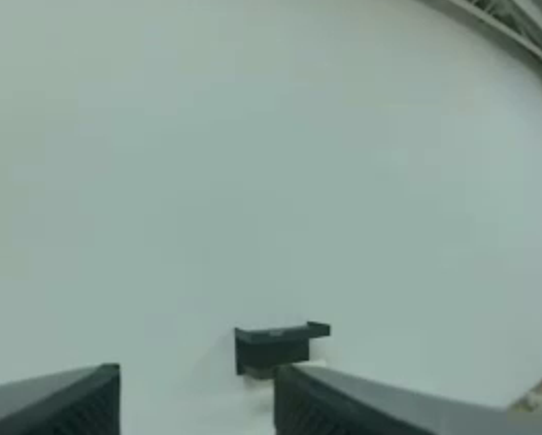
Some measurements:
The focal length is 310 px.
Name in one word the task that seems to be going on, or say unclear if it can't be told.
Unclear
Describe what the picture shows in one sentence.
A wrist or gripper camera looks at a plain, pale surface with a small black object on it, and two dark ridged gripper fingers show at the bottom edge.
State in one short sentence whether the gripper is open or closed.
The gripper is open.
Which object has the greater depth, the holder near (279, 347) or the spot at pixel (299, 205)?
spot at pixel (299, 205)
